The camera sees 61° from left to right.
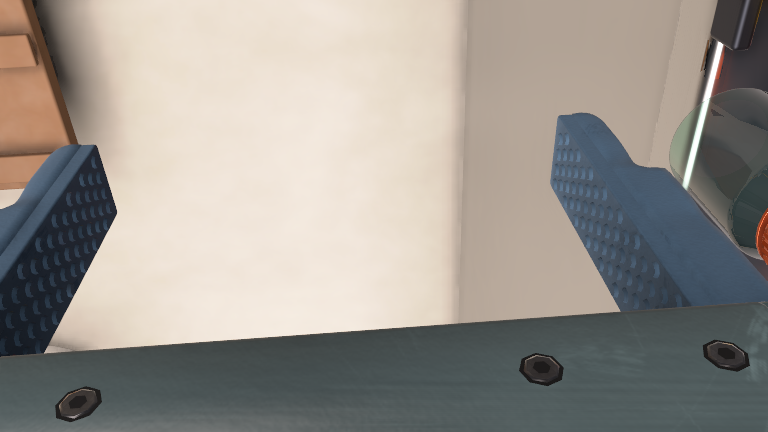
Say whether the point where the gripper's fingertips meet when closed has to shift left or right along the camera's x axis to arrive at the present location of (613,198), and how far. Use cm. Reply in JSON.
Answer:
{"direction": "right", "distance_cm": 5.8}

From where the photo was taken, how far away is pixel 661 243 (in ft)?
0.370

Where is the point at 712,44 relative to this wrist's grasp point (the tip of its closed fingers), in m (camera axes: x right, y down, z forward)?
(0.191, -0.080, 0.189)

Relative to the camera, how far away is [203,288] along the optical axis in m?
1.481

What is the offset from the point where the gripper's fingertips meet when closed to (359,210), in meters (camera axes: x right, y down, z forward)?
(-0.040, 0.001, 1.232)

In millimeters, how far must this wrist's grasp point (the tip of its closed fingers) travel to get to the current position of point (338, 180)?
1193

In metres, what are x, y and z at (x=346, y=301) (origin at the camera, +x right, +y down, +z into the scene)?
(-0.088, 0.201, 1.529)

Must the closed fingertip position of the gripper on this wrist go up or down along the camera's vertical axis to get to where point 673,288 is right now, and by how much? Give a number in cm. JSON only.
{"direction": "down", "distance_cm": 2.5}

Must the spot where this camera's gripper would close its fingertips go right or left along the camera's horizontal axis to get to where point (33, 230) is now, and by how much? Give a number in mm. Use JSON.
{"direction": "left", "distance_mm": 54}

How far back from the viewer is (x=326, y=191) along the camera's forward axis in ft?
4.475

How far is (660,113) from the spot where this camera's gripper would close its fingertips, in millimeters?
319

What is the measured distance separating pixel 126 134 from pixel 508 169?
76.2 centimetres

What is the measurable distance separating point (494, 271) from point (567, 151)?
953 millimetres

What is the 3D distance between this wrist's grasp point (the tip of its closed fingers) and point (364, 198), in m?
1.217

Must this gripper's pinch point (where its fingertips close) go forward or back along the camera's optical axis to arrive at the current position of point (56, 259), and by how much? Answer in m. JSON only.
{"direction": "back", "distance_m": 0.032}

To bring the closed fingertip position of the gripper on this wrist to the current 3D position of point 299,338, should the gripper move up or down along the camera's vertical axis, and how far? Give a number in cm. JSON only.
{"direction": "down", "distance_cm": 2.7}

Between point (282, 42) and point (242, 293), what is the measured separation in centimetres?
59.9

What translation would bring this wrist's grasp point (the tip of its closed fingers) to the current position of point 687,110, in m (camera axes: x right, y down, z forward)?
(0.190, -0.049, 0.218)

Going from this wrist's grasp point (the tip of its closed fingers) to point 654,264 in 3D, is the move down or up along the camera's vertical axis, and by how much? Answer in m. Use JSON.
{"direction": "down", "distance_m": 0.021}

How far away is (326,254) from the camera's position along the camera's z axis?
4.763 ft
